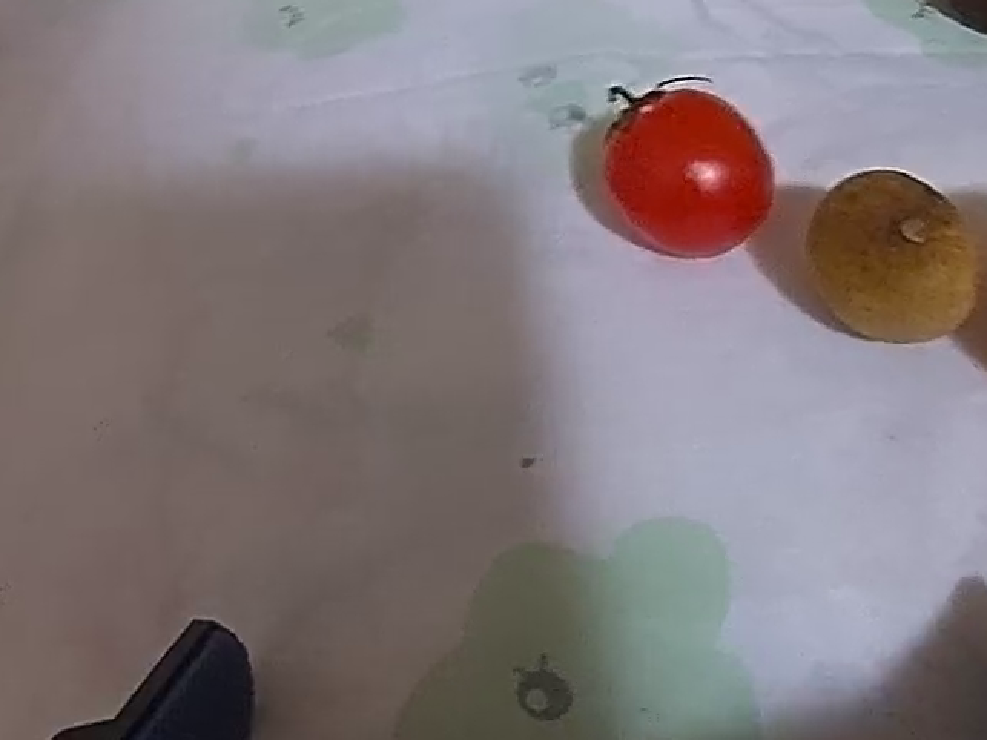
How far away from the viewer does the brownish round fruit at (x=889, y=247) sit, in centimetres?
Somewhere near 13.0 cm.
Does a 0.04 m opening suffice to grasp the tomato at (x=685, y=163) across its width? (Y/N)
Y
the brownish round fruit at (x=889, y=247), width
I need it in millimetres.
I'd put it at 25 mm.
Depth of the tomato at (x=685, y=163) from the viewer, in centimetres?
Depth: 14.1 cm.
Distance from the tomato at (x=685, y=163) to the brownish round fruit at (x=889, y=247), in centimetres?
My estimate is 3.3 cm.
